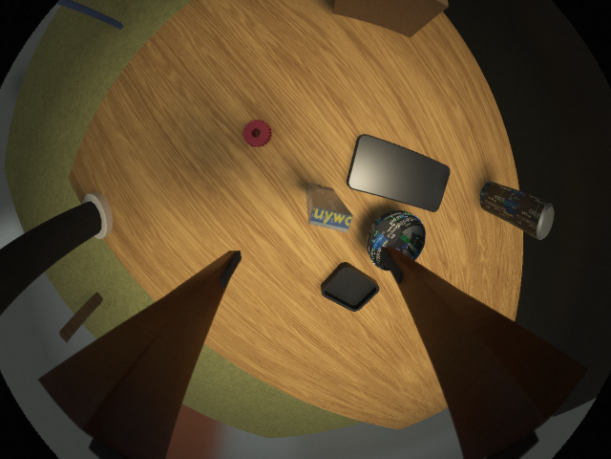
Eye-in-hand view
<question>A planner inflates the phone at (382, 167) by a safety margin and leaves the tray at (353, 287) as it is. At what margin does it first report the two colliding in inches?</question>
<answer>4.2</answer>
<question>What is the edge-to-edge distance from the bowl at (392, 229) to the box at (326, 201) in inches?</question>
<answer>2.3</answer>
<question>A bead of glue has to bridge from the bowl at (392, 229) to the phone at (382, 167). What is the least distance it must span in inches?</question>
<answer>0.6</answer>
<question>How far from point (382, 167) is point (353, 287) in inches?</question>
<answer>7.2</answer>
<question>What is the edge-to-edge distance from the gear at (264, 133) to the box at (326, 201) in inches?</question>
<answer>2.8</answer>
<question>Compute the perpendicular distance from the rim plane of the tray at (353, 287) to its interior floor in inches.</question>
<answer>0.4</answer>
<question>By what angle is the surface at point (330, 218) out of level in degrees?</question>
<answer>0</answer>
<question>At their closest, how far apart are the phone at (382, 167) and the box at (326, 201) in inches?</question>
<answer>0.7</answer>
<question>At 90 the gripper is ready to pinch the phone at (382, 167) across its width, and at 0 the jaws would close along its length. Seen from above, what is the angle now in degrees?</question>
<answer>14</answer>
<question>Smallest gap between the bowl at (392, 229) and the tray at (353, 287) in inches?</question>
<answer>1.3</answer>
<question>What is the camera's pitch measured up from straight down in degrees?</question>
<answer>22</answer>
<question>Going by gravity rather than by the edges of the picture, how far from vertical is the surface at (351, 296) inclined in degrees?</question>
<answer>90</answer>
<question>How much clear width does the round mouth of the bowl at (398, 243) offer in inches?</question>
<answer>3.2</answer>
